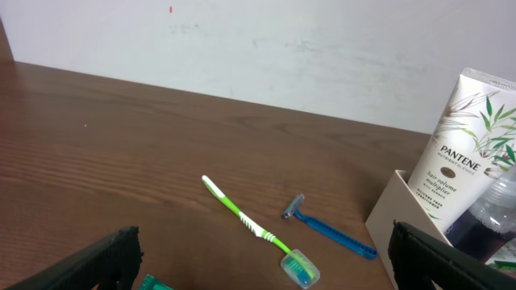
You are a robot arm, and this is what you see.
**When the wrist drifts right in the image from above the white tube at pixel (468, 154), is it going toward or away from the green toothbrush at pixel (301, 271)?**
away from

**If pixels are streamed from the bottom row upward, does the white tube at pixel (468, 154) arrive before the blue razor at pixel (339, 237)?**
no

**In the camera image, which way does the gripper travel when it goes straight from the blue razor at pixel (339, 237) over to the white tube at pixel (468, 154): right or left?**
right

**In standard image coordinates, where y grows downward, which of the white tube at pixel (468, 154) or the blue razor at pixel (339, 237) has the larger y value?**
the blue razor

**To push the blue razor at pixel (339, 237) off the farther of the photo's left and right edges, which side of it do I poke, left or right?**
right

